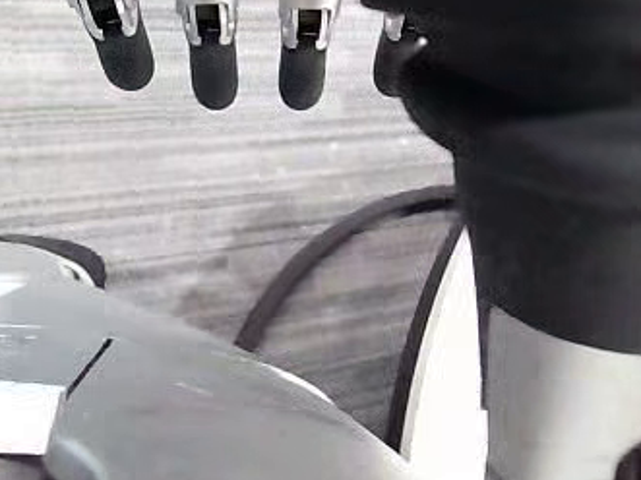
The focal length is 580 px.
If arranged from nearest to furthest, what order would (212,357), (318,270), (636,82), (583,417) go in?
(636,82) < (583,417) < (212,357) < (318,270)

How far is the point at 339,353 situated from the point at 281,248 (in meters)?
0.133

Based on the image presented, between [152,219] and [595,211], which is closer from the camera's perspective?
[595,211]

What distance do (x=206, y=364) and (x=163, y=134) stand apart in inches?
21.21

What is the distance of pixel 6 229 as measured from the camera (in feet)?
1.798

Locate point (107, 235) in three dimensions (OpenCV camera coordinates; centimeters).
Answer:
(-21.9, -0.5, 58.6)

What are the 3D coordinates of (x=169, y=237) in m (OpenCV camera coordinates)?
(-0.161, -0.003, 0.612)

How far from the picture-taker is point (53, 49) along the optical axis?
610 mm

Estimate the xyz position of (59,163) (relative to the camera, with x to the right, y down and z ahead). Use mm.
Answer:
(-269, -79, 584)

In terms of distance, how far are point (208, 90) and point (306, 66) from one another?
36mm

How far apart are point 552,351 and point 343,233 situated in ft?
1.974

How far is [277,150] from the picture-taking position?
692 mm

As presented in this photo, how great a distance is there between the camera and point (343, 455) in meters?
0.108

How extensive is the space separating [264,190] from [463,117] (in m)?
0.614

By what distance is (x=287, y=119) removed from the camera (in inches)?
27.87

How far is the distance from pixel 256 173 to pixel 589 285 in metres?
0.621

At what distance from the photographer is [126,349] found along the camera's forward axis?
0.151 meters

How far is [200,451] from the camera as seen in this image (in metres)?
0.102

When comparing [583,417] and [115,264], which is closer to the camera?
[583,417]

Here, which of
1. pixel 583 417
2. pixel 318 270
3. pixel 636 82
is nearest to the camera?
pixel 636 82

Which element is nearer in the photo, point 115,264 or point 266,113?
point 115,264

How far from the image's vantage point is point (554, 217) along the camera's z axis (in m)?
0.064

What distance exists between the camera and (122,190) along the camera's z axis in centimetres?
60.4
